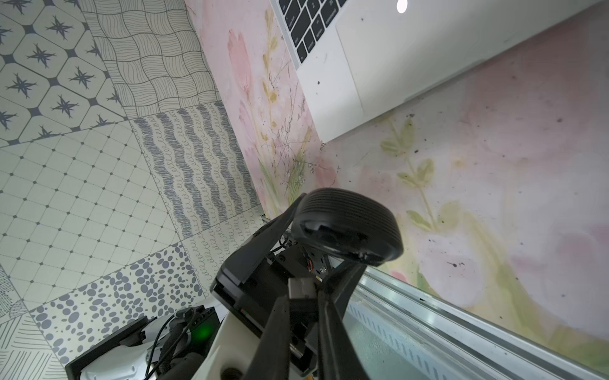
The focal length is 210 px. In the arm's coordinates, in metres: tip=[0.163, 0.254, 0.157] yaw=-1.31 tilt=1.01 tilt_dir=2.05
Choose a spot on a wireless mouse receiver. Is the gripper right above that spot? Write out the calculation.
Wireless mouse receiver: pixel (300, 287)
Going straight down, the gripper lands at: (471, 190)
Offset right in the picture ≈ -0.005 m
Offset up in the picture ≈ 0.008 m (as if seen from straight overhead; perspective puts the point's pixel below the landing spot)
Picture right, in the arm's axes = (cos(yaw), sin(yaw)) = (cos(-1.31), sin(-1.31)) = (0.258, -0.966)
Picture up, in the arm's axes = (-sin(yaw), cos(yaw)) = (0.966, 0.258)
Move = offset right × picture right + offset up × picture up = -0.005 × (0.258, -0.966) + 0.008 × (0.966, 0.258) = (0.006, 0.007) m
Goal = tip + move = (0.163, 0.254) + (0.006, 0.007) = (0.169, 0.261) m
Distance to move = √(0.006² + 0.007²) = 0.009 m
Lined up (within 0.02 m)? 0.009 < 0.02, so yes
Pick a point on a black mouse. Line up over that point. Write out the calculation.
Black mouse: pixel (345, 224)
Going straight down, the gripper lands at: (471, 190)
Offset right in the picture ≈ -0.010 m
Offset up in the picture ≈ 0.025 m (as if seen from straight overhead; perspective puts the point's pixel below the landing spot)
Picture right, in the arm's axes = (cos(yaw), sin(yaw)) = (cos(-1.31), sin(-1.31)) = (0.258, -0.966)
Picture up, in the arm's axes = (-sin(yaw), cos(yaw)) = (0.966, 0.258)
Move = offset right × picture right + offset up × picture up = -0.010 × (0.258, -0.966) + 0.025 × (0.966, 0.258) = (0.022, 0.016) m
Goal = tip + move = (0.163, 0.254) + (0.022, 0.016) = (0.185, 0.270) m
Distance to move = √(0.022² + 0.016²) = 0.027 m
Lined up before moving (within 0.02 m)? 0.027 ≥ 0.02, so no
